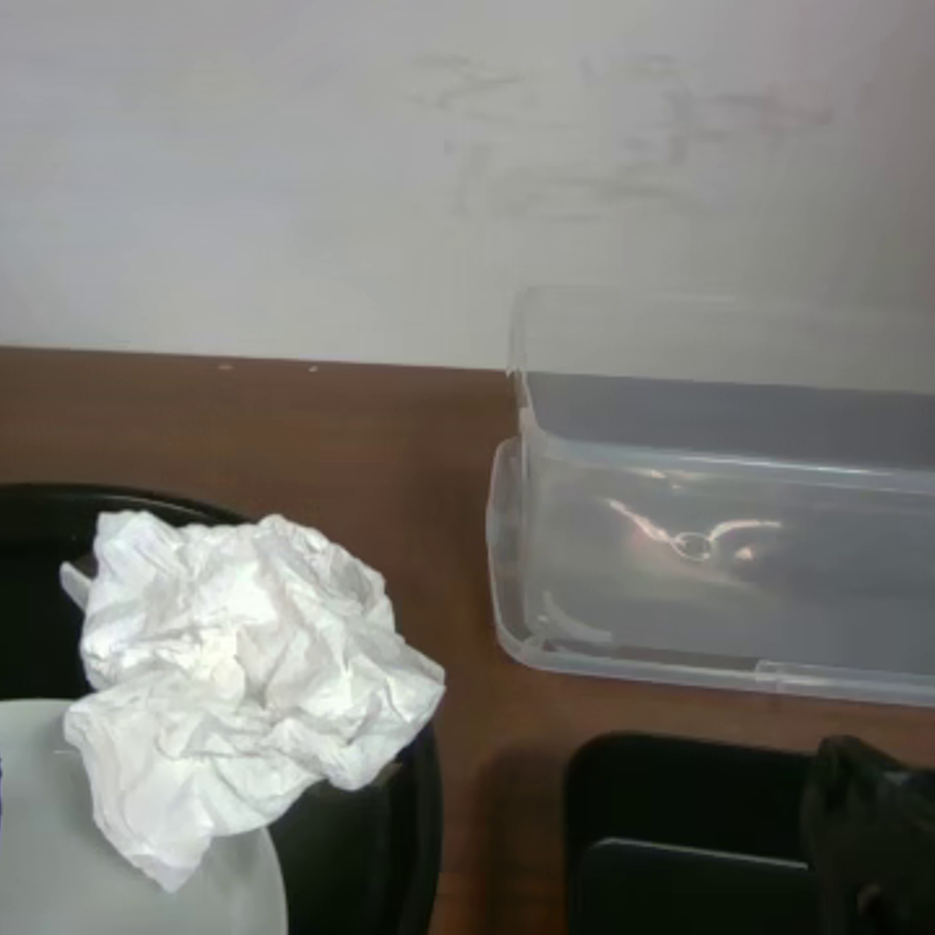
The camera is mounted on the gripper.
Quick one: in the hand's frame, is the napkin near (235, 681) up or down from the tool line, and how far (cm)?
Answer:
down 10.9 cm
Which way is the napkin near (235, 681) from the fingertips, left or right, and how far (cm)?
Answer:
left 5.4 cm
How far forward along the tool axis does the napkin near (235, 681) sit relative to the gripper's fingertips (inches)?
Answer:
5.9 in
